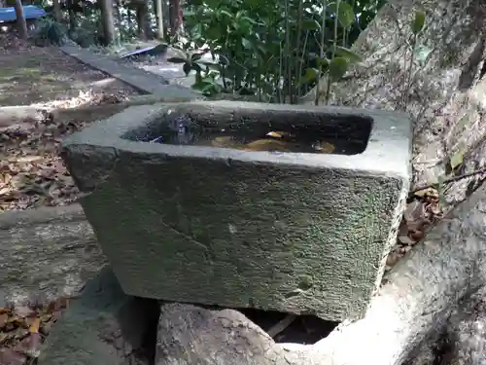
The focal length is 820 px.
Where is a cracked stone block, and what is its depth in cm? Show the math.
Position in the image: (246, 200)
Endpoints: (83, 192), (400, 212)
Size in the image = √((400 - 83)² + (212 - 192)²) = 318 px
Physical size ≈ 65.0 cm
Depth = focal length · physical size / size in the image = 820 · 65.0 / 318 = 167.6 cm
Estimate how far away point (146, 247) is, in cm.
172.8
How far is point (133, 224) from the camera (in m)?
1.71
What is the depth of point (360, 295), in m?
1.70
